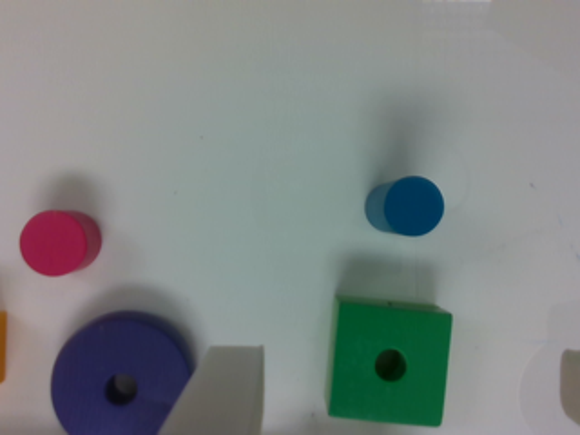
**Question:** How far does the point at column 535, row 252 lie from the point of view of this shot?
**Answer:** Looks like 32.5 centimeters.

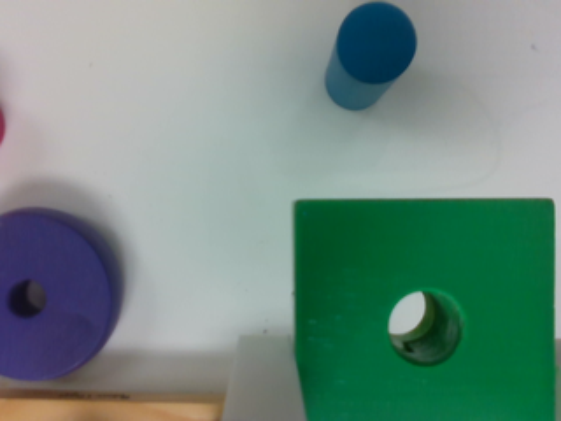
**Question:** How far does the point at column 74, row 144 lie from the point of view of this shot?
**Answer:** Looks like 25.4 centimeters.

